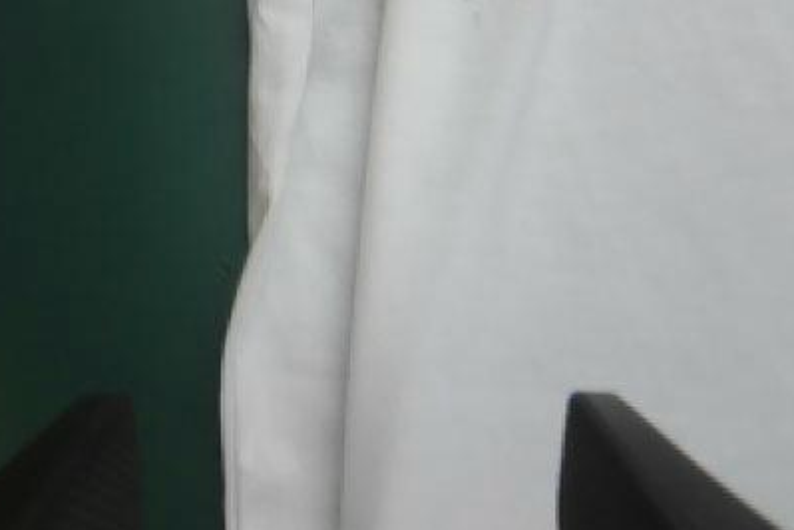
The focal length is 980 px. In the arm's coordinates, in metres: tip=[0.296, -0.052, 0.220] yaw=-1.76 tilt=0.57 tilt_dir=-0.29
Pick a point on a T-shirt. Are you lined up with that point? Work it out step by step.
T-shirt: at (675, 172)
Where the gripper would land: (325, 434)
Offset right in the image ≈ 0.101 m
Offset up in the image ≈ 0.069 m
Image right, in the arm's axes = (cos(yaw), sin(yaw)) = (cos(-1.76), sin(-1.76)) = (-0.188, -0.982)
Image up, in the arm's axes = (-sin(yaw), cos(yaw)) = (0.982, -0.188)
Move = offset right × image right + offset up × image up = 0.101 × (-0.188, -0.982) + 0.069 × (0.982, -0.188) = (0.049, -0.112) m
Target = tip + move = (0.296, -0.052) + (0.049, -0.112) = (0.345, -0.164) m
Length of the move = √(0.049² + (-0.112)²) = 0.122 m
Lined up (within 0.02 m)? 0.122 ≥ 0.02, so no
